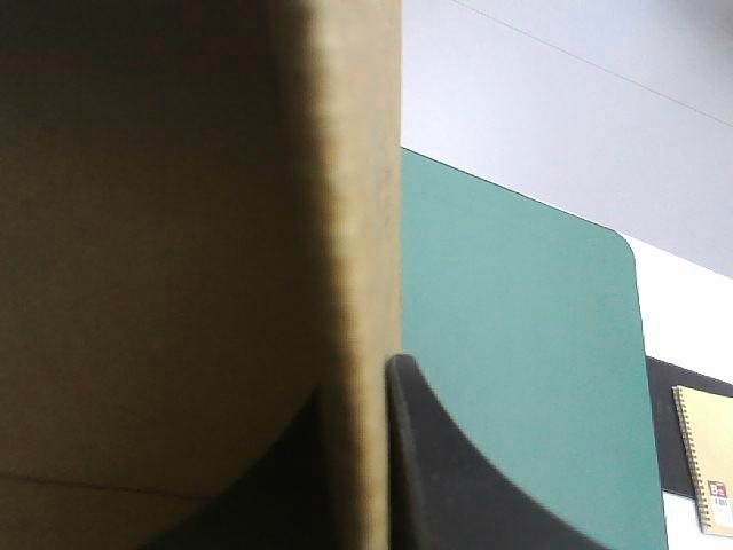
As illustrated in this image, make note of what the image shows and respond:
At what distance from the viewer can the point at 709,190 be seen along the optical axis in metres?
0.94

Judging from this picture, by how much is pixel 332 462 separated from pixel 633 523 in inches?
22.09

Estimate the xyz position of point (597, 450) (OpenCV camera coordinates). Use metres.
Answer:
(0.223, 0.195, 0.549)

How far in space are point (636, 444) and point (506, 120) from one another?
1.504ft

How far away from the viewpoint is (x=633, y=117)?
0.95 m

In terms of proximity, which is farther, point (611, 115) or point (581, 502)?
point (611, 115)

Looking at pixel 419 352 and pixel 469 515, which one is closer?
pixel 469 515

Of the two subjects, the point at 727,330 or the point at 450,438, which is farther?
the point at 727,330

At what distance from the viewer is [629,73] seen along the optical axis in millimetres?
1007

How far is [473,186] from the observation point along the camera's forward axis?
65.3 centimetres

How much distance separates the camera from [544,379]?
0.56 m

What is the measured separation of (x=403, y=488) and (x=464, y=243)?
1.782 feet

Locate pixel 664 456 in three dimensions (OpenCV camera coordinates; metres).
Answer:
(0.368, 0.256, 0.701)

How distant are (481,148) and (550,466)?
418 millimetres

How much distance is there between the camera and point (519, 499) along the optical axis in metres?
0.07

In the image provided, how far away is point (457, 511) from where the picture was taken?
2.65 inches

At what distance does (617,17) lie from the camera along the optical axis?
3.543ft
